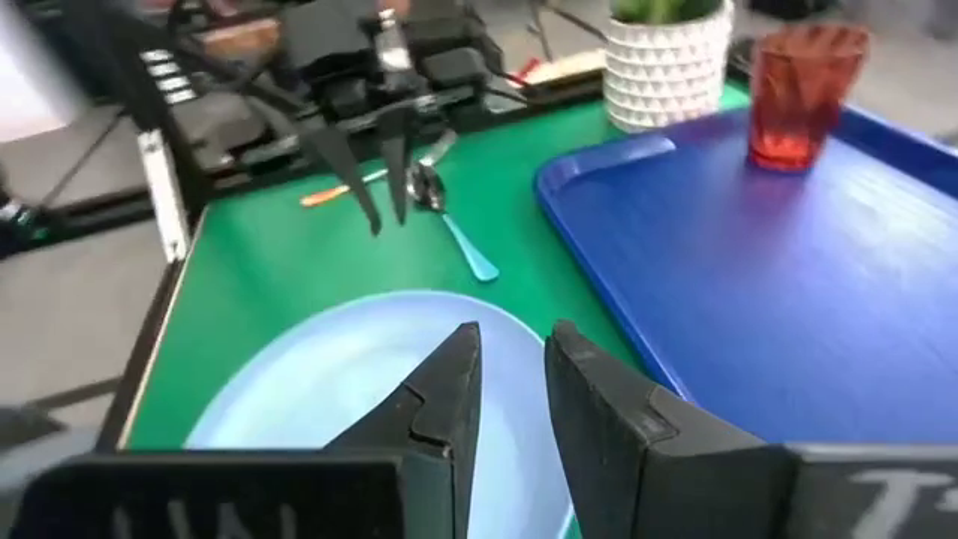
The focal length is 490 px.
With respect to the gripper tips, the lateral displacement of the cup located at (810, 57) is 10.6 inches right.
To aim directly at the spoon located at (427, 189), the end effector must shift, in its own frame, down.
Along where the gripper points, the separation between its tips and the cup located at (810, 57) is 13.8 inches.
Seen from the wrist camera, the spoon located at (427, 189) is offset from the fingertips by 2.6 inches left.
